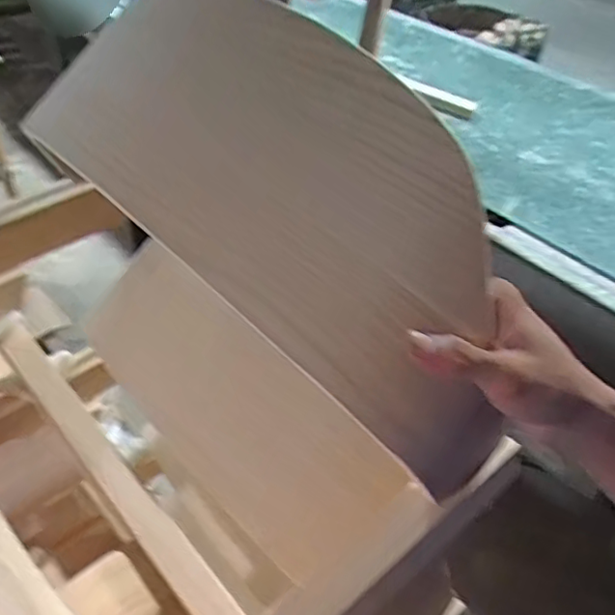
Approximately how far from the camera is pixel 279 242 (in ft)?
1.085

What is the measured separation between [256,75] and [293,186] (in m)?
0.087

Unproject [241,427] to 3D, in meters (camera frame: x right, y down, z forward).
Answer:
(-0.054, 0.099, 0.490)

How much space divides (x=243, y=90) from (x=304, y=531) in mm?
314

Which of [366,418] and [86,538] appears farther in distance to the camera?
[86,538]

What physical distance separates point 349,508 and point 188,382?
18.2cm

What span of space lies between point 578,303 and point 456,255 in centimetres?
93.4

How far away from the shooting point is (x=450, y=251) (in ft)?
1.046

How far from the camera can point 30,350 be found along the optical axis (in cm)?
59.0

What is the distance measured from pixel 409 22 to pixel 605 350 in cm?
171.3

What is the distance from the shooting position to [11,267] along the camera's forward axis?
613 millimetres

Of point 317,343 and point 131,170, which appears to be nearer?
point 317,343

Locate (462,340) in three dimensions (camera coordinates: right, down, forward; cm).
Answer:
(8.0, 1.7, 31.0)

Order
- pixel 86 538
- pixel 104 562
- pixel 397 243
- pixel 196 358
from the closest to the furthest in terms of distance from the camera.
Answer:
1. pixel 397 243
2. pixel 104 562
3. pixel 196 358
4. pixel 86 538

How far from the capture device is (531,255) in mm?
1232

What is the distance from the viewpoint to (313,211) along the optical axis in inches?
12.91

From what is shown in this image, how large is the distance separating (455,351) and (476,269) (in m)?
0.050

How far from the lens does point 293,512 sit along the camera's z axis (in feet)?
1.474

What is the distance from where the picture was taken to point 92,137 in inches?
16.17

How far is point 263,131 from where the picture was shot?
353 mm

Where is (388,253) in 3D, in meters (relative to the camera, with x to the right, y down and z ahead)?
(0.042, -0.028, 0.314)

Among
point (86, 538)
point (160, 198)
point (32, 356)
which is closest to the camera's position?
point (160, 198)

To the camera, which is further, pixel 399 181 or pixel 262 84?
pixel 262 84
